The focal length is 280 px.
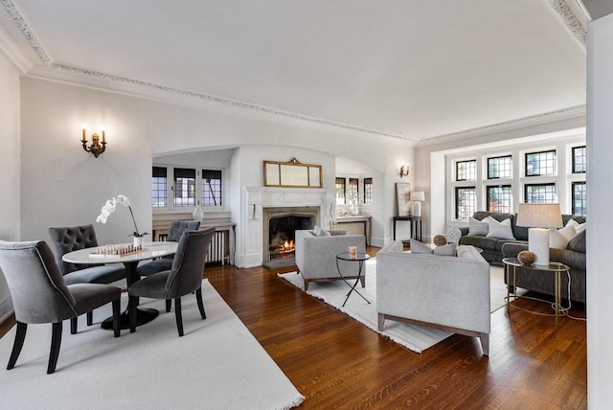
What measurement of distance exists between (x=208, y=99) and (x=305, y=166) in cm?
224

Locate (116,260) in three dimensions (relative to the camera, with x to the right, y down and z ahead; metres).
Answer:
(-1.68, 0.49, 2.51)

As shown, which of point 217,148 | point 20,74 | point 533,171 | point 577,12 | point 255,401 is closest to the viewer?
point 255,401

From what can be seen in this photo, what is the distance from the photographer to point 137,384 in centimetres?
193

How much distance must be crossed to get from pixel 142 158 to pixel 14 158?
4.22ft

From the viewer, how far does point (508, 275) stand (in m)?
3.40

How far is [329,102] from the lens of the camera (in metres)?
4.62

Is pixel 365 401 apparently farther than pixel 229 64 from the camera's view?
No

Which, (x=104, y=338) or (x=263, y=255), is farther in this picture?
(x=263, y=255)

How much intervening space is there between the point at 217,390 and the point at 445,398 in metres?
1.47

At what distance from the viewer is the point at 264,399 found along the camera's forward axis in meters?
1.78

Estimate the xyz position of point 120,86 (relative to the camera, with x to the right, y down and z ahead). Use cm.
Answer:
(-252, -160, 384)

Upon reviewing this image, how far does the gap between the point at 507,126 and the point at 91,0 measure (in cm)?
682

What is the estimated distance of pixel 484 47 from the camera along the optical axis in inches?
115

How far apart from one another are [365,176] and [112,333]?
21.7 ft

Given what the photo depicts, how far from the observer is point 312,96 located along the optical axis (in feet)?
14.2

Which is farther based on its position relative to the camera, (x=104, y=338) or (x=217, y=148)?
(x=217, y=148)

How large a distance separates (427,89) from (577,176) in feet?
13.6

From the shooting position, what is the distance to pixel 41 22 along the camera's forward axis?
256cm

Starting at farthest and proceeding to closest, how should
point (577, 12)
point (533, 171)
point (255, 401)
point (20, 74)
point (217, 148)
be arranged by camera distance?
1. point (533, 171)
2. point (217, 148)
3. point (20, 74)
4. point (577, 12)
5. point (255, 401)

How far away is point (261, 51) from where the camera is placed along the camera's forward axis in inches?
119

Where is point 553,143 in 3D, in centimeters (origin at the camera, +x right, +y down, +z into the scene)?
(512, -128, 591)

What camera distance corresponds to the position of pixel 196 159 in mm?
5406
